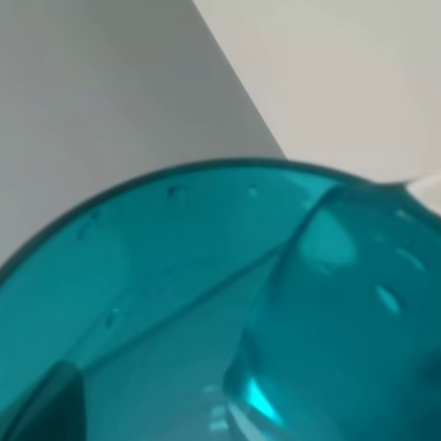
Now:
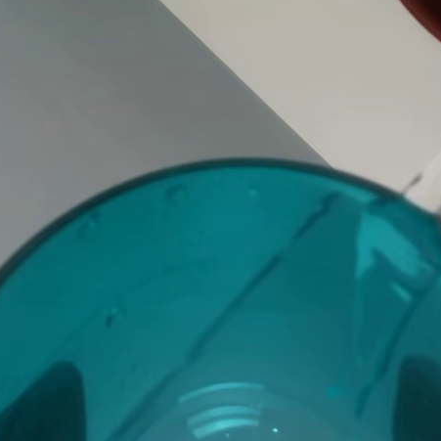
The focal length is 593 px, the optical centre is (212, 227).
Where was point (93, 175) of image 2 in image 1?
[70, 144]
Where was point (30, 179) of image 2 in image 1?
[6, 131]
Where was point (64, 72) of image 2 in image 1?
[67, 35]
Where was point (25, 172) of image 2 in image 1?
[3, 123]
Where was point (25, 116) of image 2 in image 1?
[17, 67]
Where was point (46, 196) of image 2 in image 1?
[18, 152]
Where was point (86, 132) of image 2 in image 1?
[75, 100]
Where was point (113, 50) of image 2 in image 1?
[122, 27]
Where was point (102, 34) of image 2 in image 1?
[115, 9]
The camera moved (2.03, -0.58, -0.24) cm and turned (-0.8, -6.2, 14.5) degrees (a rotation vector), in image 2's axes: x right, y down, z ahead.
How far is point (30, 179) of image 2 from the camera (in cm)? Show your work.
Match in image 1: (6, 131)
Lens distortion: small
With the camera's turn undone = (6, 131) rotated by (0.8, 6.2, -14.5) degrees = (57, 171)
Parallax in x = 57 - 30 = 27 px
Pixels from centre = 57 - 212 = -155 px
Depth = (focal length * move right - pixels from centre * move ahead) / parallax = (593 * 2.03 - (-155) * (-0.24)) / 27 = (1203.79 - 37.2) / 27 = 1166.59 / 27 = 43.2 cm
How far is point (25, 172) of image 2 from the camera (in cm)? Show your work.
Match in image 1: (3, 123)
Lens distortion: small
With the camera's turn undone = (3, 123) rotated by (0.8, 6.2, -14.5) degrees = (52, 164)
Parallax in x = 52 - 25 = 27 px
Pixels from centre = 52 - 212 = -160 px
Depth = (focal length * move right - pixels from centre * move ahead) / parallax = (593 * 2.03 - (-160) * (-0.24)) / 27 = (1203.79 - 38.4) / 27 = 1165.39 / 27 = 43.2 cm
